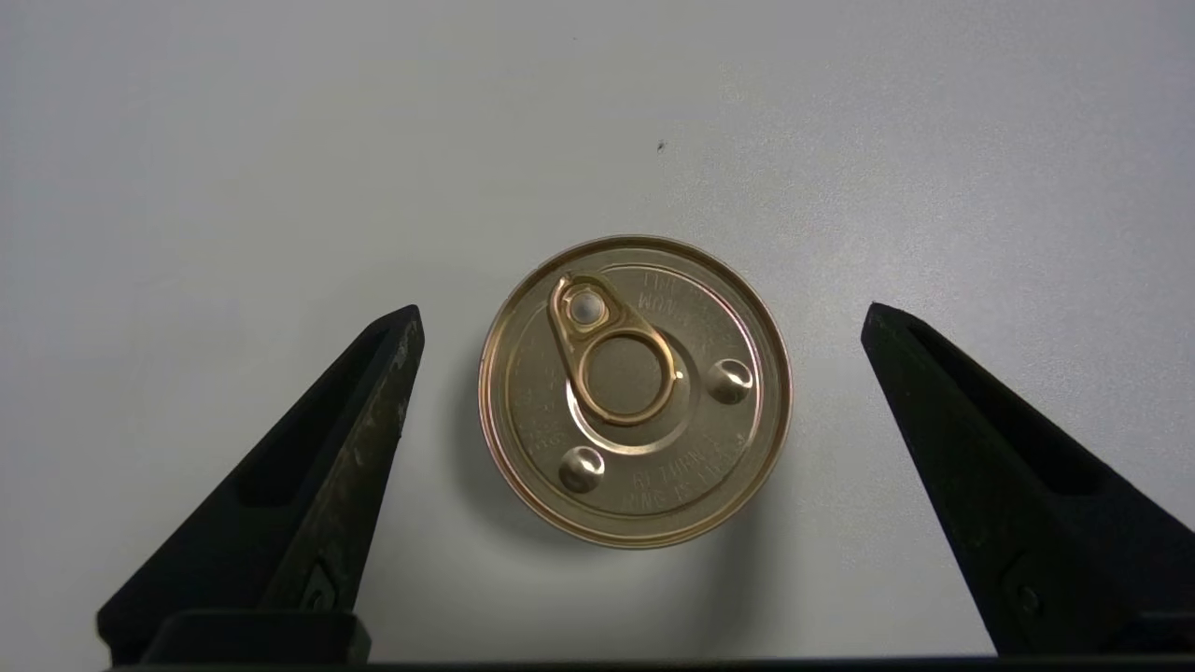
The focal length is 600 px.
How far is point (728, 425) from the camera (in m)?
0.127
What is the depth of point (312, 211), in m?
0.177
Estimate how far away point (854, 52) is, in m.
0.175
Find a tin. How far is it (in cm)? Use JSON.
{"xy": [637, 381], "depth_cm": 13.0}
